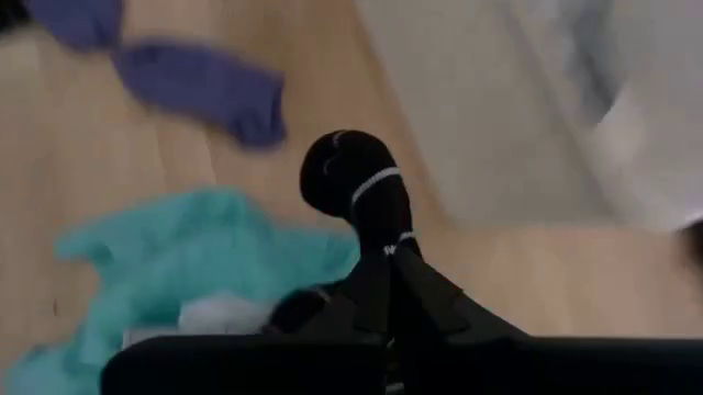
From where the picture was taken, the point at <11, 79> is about 0.337 m away.
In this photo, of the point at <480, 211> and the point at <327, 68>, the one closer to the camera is the point at <480, 211>.
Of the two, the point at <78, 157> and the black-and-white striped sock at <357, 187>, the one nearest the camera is the black-and-white striped sock at <357, 187>.
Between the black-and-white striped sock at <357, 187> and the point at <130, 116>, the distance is 0.325 m.
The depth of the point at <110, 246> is 0.306 m.
